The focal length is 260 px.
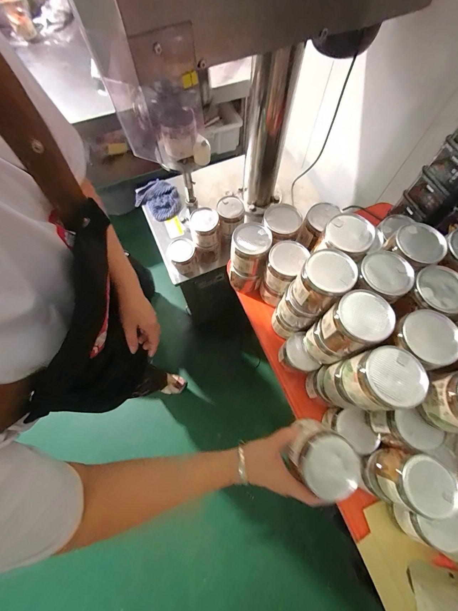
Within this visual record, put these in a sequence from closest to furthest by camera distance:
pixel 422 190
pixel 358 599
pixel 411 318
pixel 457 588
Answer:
1. pixel 411 318
2. pixel 457 588
3. pixel 422 190
4. pixel 358 599

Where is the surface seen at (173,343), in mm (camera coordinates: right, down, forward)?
(-288, 197, 1357)

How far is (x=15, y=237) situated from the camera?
0.738 feet

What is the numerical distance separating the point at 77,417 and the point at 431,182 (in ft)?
4.527

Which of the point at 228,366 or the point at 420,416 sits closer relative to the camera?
the point at 420,416

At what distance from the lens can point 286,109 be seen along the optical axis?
68.5 cm

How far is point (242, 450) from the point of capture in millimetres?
396

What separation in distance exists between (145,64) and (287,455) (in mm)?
613

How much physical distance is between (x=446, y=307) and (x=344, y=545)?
1320 millimetres

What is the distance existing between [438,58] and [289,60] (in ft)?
1.030

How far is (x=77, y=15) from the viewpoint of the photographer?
0.364 metres

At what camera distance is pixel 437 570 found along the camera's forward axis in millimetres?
461

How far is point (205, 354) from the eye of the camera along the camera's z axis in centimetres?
136.7

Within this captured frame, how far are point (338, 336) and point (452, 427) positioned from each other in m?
0.197

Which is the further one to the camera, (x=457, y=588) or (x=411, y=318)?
(x=457, y=588)

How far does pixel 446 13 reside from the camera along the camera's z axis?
19.74 inches

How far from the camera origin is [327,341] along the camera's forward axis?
45.2 centimetres

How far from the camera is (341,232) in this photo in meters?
0.443

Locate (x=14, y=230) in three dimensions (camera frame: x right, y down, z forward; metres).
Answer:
(-0.183, -0.064, 0.223)

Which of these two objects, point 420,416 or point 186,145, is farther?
point 186,145

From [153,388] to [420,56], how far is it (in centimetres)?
109.7

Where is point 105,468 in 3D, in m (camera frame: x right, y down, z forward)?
(-0.170, 0.224, 0.360)

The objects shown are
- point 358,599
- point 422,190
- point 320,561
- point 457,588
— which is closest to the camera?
point 457,588
